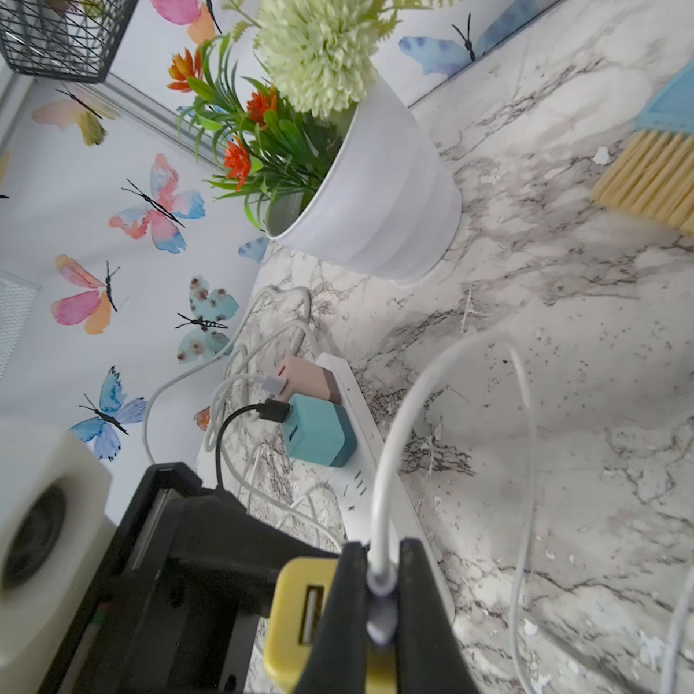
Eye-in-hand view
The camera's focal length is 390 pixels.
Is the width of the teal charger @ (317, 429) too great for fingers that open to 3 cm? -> Yes.
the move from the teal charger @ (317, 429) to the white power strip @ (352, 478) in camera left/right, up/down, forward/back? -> Right: 2.3 cm, then down: 3.3 cm, then forward: 0.8 cm.
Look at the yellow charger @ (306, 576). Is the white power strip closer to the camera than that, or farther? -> Farther.
